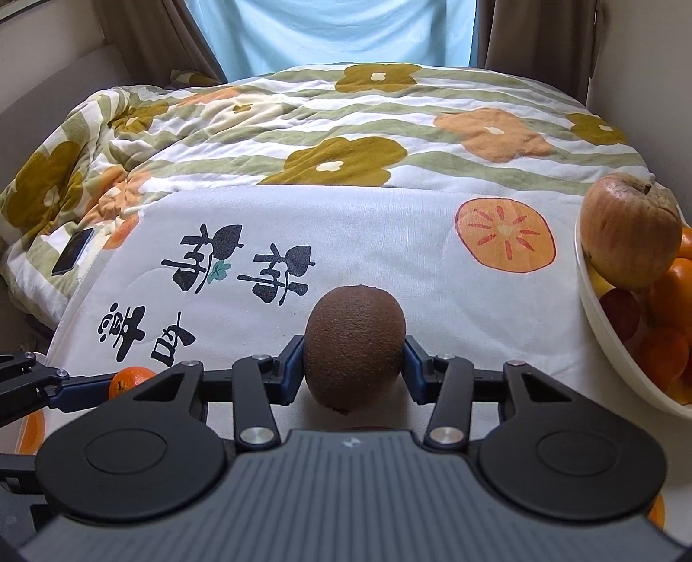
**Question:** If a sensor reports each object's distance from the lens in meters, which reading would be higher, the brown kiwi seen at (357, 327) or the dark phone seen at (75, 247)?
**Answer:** the dark phone

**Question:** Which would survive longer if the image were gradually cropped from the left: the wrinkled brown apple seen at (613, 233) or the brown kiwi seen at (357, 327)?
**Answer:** the wrinkled brown apple

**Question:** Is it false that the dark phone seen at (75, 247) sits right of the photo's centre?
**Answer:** yes

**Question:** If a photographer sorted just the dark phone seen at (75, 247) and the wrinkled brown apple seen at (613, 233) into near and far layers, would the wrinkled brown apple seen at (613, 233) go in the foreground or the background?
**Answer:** the foreground

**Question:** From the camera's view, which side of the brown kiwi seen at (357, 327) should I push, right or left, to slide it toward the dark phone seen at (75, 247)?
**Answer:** right

